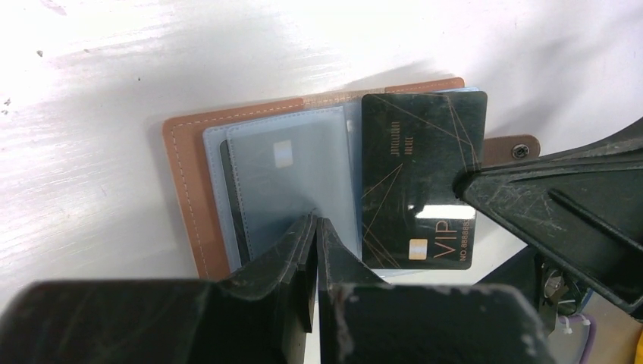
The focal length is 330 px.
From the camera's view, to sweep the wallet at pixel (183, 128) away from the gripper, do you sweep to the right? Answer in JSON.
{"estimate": "no"}

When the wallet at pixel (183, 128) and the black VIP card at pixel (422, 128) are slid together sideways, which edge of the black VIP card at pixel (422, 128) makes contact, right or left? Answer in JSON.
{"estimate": "left"}

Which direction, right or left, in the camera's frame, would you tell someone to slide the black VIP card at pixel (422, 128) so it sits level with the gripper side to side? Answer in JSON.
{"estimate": "left"}

